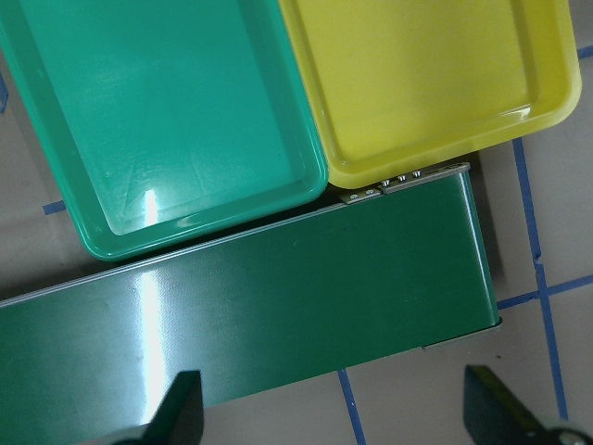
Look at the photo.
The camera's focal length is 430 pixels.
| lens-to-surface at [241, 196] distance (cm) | 43.8 |
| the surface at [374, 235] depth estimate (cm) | 38.7 |
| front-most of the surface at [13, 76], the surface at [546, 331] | surface at [13, 76] |
